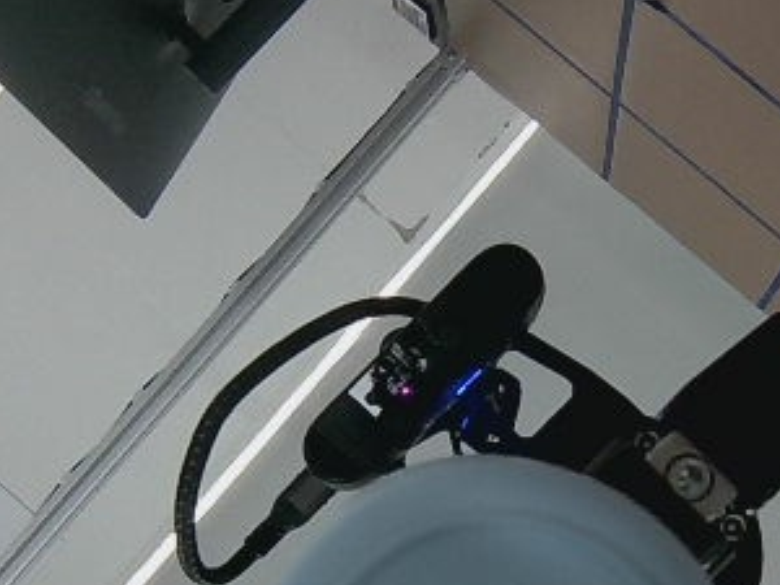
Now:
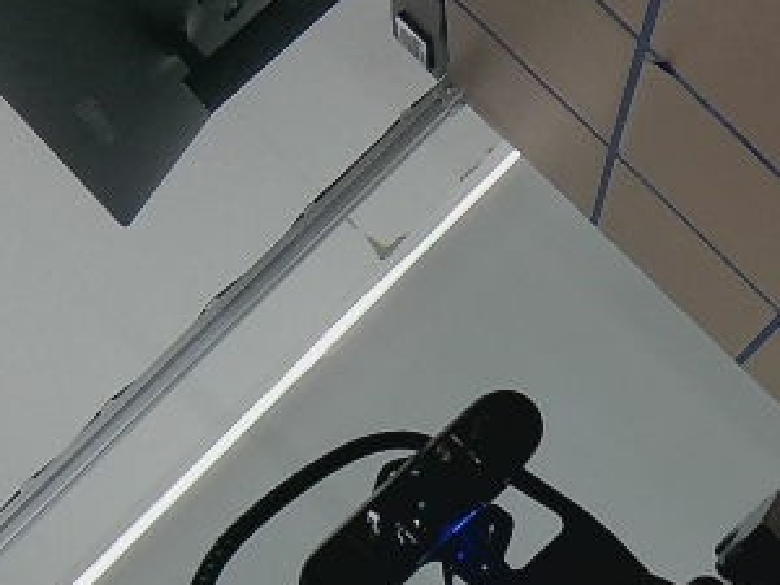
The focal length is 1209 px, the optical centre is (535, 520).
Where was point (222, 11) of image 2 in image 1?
out of view
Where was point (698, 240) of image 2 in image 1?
[707, 183]
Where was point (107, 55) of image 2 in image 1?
[109, 44]
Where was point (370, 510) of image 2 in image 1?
moved
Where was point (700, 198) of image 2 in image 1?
[705, 139]
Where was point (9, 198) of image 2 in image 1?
[38, 210]
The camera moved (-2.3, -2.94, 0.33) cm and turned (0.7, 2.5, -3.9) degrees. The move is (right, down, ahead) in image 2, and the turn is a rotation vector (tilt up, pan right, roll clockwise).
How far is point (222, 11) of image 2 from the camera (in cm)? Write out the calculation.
Same point in image 1: out of view, so can't triangulate
Depth ~ 121.4 cm
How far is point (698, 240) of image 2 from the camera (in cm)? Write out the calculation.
Same point in image 1: (707, 183)
Lens distortion: small
Corrected for the turn = (707, 183) rotated by (-0.7, -2.5, 3.9) degrees = (675, 211)
Shift in y = 211 - 240 = -29 px
Pixels from centre = 211 - 520 = -309 px
Depth = (focal length * move down - pixels from centre * move ahead) / shift = (1209 * (-2.94) - (-309) * 0.33) / (-29) = (-3554.46 - (-101.97)) / (-29) = -3452.49 / (-29) = 119.1 cm
